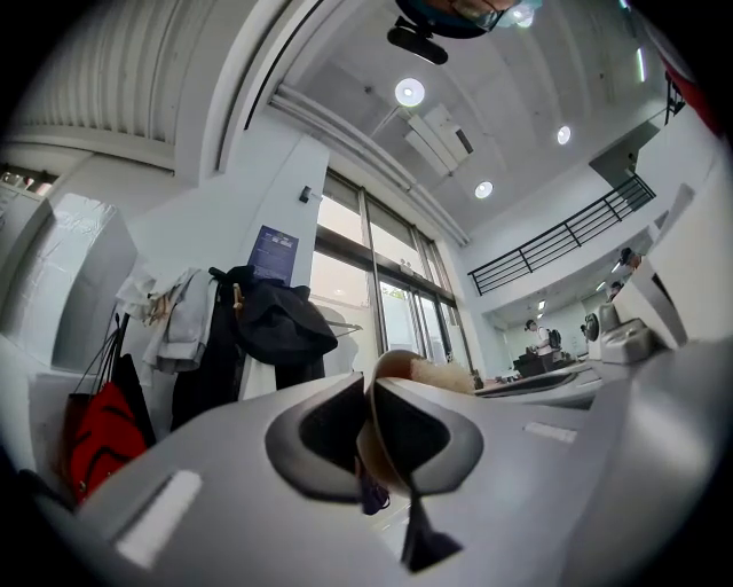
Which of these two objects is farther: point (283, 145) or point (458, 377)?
point (283, 145)

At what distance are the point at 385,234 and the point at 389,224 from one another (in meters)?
0.55

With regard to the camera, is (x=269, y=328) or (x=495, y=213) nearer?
(x=269, y=328)

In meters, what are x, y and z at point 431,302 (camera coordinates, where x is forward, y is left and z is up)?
(3.207, -1.279, -0.218)

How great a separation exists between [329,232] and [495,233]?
18.192 ft

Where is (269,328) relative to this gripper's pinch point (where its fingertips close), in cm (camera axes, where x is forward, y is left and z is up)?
(39.3, 31.0, -6.6)

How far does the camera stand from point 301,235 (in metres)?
1.35

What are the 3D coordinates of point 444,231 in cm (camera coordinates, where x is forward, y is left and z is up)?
(495.1, -249.5, 186.9)

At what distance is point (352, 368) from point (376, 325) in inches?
44.81

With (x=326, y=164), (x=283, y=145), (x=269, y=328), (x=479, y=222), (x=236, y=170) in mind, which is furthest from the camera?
(x=479, y=222)

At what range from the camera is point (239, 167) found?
119.2 cm

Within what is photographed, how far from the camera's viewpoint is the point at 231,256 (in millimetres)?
915

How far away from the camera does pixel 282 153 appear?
166.5 cm

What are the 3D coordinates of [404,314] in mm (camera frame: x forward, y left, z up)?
(2489, -587, -352)

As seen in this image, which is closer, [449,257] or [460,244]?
[449,257]

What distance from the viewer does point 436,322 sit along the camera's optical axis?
3.02 metres

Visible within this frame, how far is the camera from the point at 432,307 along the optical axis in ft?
10.28

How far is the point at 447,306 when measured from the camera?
3708 millimetres

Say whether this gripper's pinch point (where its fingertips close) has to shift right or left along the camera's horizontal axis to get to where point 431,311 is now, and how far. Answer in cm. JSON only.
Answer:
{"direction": "right", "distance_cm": 120.4}

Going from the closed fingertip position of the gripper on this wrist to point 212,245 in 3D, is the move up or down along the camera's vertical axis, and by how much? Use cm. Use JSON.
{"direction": "up", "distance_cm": 33.3}

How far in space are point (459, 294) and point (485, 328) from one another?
127.9 centimetres

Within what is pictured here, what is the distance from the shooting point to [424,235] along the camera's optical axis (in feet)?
15.66

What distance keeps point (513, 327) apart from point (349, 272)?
6168 millimetres

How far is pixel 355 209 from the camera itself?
2940 millimetres

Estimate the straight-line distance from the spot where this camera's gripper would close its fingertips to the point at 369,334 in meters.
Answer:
1.84

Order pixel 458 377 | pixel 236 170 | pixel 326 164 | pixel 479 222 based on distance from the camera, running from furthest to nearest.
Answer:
pixel 479 222, pixel 326 164, pixel 236 170, pixel 458 377

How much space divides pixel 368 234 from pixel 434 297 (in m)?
1.81
